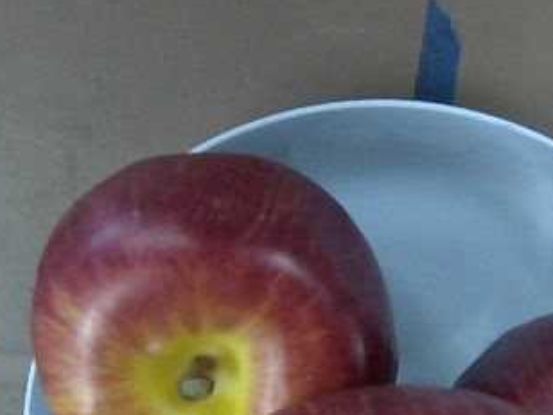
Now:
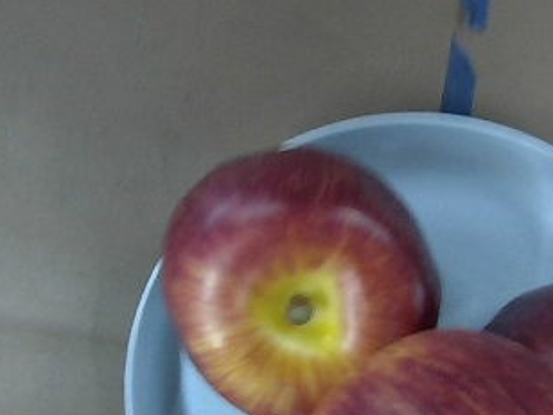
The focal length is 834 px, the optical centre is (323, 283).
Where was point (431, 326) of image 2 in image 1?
[380, 381]
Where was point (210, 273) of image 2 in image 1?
[82, 316]
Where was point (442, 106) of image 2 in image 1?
[417, 86]
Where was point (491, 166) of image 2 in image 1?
[477, 163]
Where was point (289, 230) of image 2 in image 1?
[187, 262]
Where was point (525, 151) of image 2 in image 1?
[519, 144]
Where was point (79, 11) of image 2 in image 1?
out of view
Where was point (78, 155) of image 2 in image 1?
out of view
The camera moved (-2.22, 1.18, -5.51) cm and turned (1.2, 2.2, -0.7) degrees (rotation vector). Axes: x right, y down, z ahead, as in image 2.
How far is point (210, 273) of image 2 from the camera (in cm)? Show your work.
Match in image 1: (82, 316)
Lens distortion: small
Corrected for the turn = (82, 316) rotated by (-1.2, -2.2, 0.7) degrees = (46, 331)
Disparity in x = 46 - 210 = -164 px
Pixels from centre = 46 - 323 = -277 px
Depth = (focal length * move right - pixels from centre * move ahead) / disparity = (834 * (-2.22) - (-277) * (-5.51)) / (-164) = (-1851.48 - 1526.27) / (-164) = -3377.75 / (-164) = 20.6 cm
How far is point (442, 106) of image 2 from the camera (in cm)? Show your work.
Match in image 1: (417, 86)
Lens distortion: small
Corrected for the turn = (417, 86) rotated by (-1.2, -2.2, 0.7) degrees = (387, 106)
Disparity in x = 387 - 442 = -55 px
Pixels from centre = 387 - 323 = 64 px
Depth = (focal length * move right - pixels from centre * move ahead) / disparity = (834 * (-2.22) - 64 * (-5.51)) / (-55) = (-1851.48 - (-352.64)) / (-55) = -1498.84 / (-55) = 27.3 cm
